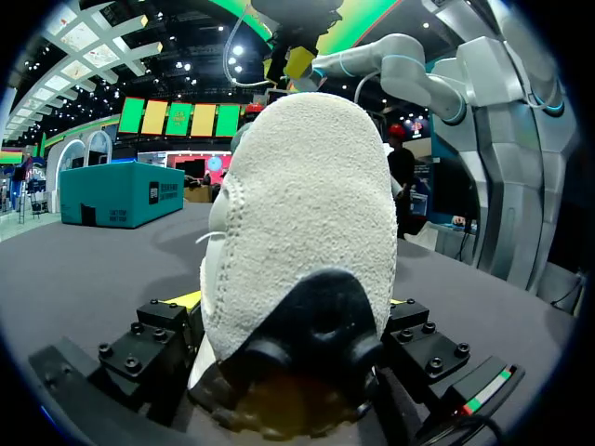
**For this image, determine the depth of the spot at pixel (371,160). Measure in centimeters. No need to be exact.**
6

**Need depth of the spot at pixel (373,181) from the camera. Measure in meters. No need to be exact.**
0.06

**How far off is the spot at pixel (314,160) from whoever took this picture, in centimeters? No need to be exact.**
6

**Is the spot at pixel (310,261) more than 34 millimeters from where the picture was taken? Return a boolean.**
true

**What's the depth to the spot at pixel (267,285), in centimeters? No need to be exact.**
5

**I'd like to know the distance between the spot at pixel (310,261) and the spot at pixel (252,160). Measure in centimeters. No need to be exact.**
4

